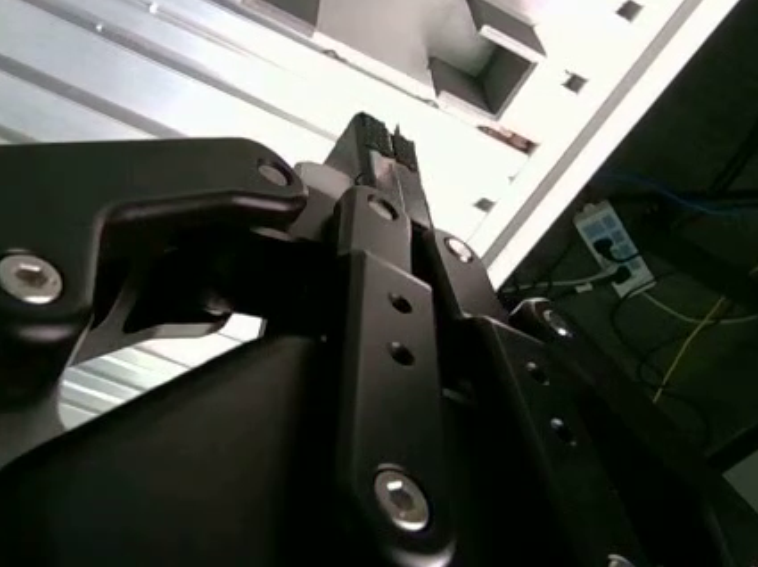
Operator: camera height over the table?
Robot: About 0.343 m.
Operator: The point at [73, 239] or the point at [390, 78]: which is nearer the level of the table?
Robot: The point at [390, 78].
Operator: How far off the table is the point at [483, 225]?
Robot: About 0.000 m.
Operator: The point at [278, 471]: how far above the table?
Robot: About 0.297 m.
